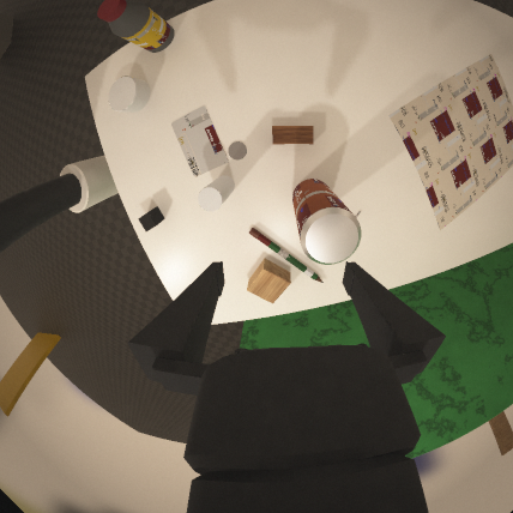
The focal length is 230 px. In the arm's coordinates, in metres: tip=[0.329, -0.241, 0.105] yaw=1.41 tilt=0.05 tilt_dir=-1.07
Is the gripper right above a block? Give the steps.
Block: at (293, 134)
Spot straight below the gripper: (282, 196)
Gap right in the image ≈ 0.012 m
Gap up in the image ≈ 0.082 m
Image right, in the arm's axes = (cos(yaw), sin(yaw)) = (cos(1.41), sin(1.41)) = (0.160, 0.987)
Image up, in the arm's axes = (-sin(yaw), cos(yaw)) = (-0.987, 0.160)
Move = gap right × image right + gap up × image up = 0.012 × (0.160, 0.987) + 0.082 × (-0.987, 0.160) = (-0.079, 0.025) m
New position = tip + move = (0.329, -0.241) + (-0.079, 0.025) = (0.250, -0.216) m
Length of the move = √((-0.079)² + 0.025²) = 0.083 m
Lined up (within 0.02 m)? 0.083 ≥ 0.02, so no
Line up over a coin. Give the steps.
Coin: at (237, 150)
Spot straight below the gripper: (282, 196)
Gap right in the image ≈ -0.058 m
Gap up in the image ≈ 0.063 m
Image right, in the arm's axes = (cos(yaw), sin(yaw)) = (cos(1.41), sin(1.41)) = (0.160, 0.987)
Image up, in the arm's axes = (-sin(yaw), cos(yaw)) = (-0.987, 0.160)
Move = gap right × image right + gap up × image up = -0.058 × (0.160, 0.987) + 0.063 × (-0.987, 0.160) = (-0.071, -0.047) m
New position = tip + move = (0.329, -0.241) + (-0.071, -0.047) = (0.258, -0.288) m
Length of the move = √((-0.071)² + (-0.047)²) = 0.085 m
Lined up before moving (within 0.02 m)? 0.085 ≥ 0.02, so no
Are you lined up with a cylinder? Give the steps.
Cylinder: at (216, 193)
Spot straight below the gripper: (282, 196)
Gap right in the image ≈ -0.070 m
Gap up in the image ≈ 0.021 m
Image right, in the arm's axes = (cos(yaw), sin(yaw)) = (cos(1.41), sin(1.41)) = (0.160, 0.987)
Image up, in the arm's axes = (-sin(yaw), cos(yaw)) = (-0.987, 0.160)
Move = gap right × image right + gap up × image up = -0.070 × (0.160, 0.987) + 0.021 × (-0.987, 0.160) = (-0.032, -0.066) m
New position = tip + move = (0.329, -0.241) + (-0.032, -0.066) = (0.297, -0.307) m
Length of the move = √((-0.032)² + (-0.066)²) = 0.073 m
Lined up (within 0.02 m)? 0.073 ≥ 0.02, so no
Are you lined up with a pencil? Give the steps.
Pencil: at (284, 254)
Spot straight below the gripper: (282, 196)
Gap right in the image ≈ 0.006 m
Gap up in the image ≈ -0.085 m
Image right, in the arm's axes = (cos(yaw), sin(yaw)) = (cos(1.41), sin(1.41)) = (0.160, 0.987)
Image up, in the arm's axes = (-sin(yaw), cos(yaw)) = (-0.987, 0.160)
Move = gap right × image right + gap up × image up = 0.006 × (0.160, 0.987) + (-0.085) × (-0.987, 0.160) = (0.085, -0.008) m
New position = tip + move = (0.329, -0.241) + (0.085, -0.008) = (0.414, -0.249) m
Length of the move = √(0.085² + (-0.008)²) = 0.085 m
Lined up (within 0.02 m)? 0.085 ≥ 0.02, so no
